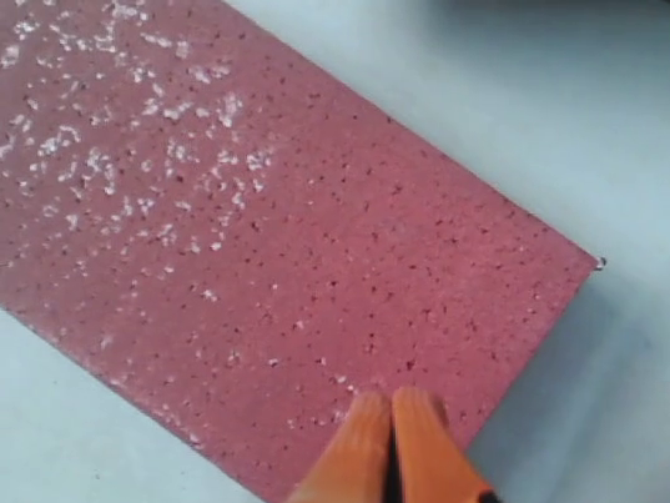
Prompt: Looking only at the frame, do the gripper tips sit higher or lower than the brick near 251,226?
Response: lower

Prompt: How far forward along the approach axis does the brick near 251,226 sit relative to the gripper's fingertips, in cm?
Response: roughly 8.1cm

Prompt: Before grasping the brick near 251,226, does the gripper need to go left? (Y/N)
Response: Y

